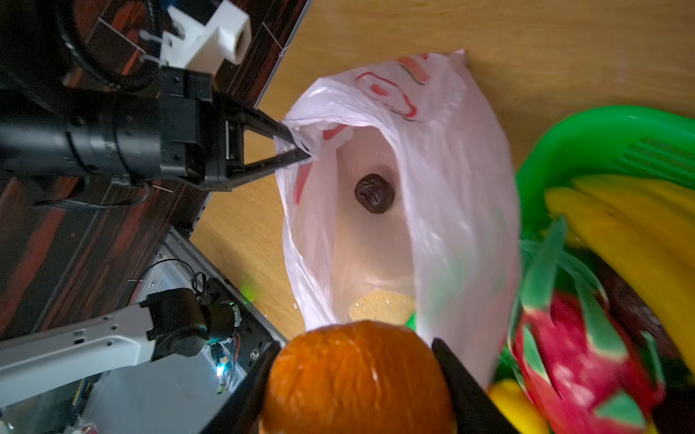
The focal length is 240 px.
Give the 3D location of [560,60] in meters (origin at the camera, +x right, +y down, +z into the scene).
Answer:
(0.293, -0.205, 0.346)

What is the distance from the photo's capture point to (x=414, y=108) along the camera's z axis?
0.195 m

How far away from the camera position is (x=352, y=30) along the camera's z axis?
52.9 cm

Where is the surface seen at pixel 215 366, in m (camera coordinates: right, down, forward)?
(-0.265, 0.272, 0.461)

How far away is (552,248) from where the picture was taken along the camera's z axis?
0.767 feet

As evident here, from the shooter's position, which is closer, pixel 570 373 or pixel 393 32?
pixel 570 373

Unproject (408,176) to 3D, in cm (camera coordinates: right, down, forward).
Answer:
(3.4, -2.2, 15.4)

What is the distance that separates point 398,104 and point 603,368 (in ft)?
0.831

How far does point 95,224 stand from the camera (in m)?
0.502

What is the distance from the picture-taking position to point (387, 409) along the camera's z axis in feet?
0.202

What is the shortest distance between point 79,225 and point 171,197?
162 millimetres

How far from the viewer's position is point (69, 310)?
1.708ft

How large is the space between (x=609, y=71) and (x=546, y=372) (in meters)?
0.366

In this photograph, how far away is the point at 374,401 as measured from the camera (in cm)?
6.2

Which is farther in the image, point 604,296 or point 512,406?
point 512,406

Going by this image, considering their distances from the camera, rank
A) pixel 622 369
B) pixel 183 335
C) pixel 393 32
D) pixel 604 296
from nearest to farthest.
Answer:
pixel 622 369 → pixel 604 296 → pixel 183 335 → pixel 393 32

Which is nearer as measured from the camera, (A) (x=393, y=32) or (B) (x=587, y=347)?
(B) (x=587, y=347)

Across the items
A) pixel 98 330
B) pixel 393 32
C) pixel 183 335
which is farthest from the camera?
pixel 393 32

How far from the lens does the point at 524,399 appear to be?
243mm

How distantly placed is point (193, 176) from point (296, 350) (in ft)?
0.495

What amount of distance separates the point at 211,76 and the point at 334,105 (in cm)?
8.3

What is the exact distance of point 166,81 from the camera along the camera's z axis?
0.152 metres

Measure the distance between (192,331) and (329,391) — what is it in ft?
1.285
